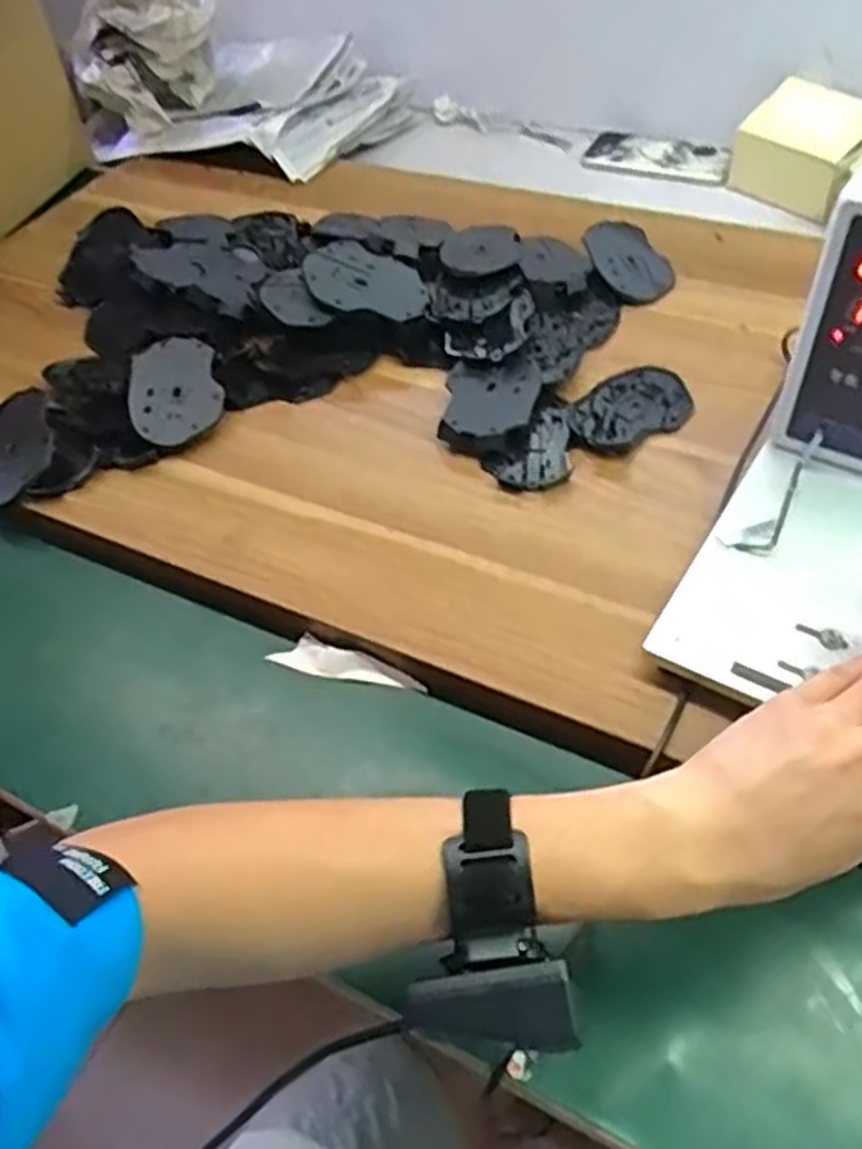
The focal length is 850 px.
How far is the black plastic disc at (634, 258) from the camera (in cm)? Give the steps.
Opposite edges: (595, 224), (660, 300)
Physical size ~ 9.3 cm
Size in pixels = sqrt((660 - 595)**2 + (300 - 224)**2) = 100 px
Distance = focal length * physical size / size in pixels = 850 * 9.3 / 100 = 79.1 cm
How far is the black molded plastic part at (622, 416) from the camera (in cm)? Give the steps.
Opposite edges: (571, 436), (685, 386)
Physical size ~ 9.8 cm
Size in pixels = sqrt((685 - 571)**2 + (436 - 386)**2) = 124 px
Distance = focal length * physical size / size in pixels = 850 * 9.8 / 124 = 67.2 cm
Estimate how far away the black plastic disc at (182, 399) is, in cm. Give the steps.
Opposite edges: (173, 336), (173, 449)
Physical size ~ 9.2 cm
Size in pixels = 449 - 336 = 113 px
Distance = focal length * physical size / size in pixels = 850 * 9.2 / 113 = 69.2 cm
